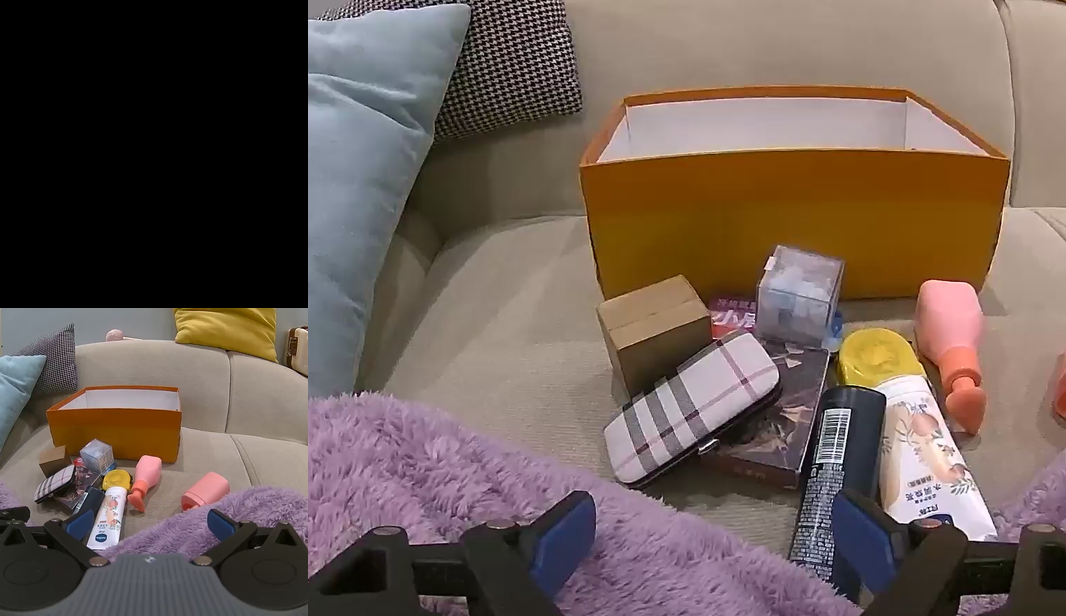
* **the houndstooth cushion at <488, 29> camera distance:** 17.6 in.
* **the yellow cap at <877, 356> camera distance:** 12.0 in.
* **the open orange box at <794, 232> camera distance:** 12.9 in.
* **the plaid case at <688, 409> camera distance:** 10.6 in.
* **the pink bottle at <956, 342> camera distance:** 11.2 in.
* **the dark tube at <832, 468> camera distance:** 9.3 in.
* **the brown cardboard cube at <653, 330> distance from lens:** 11.1 in.
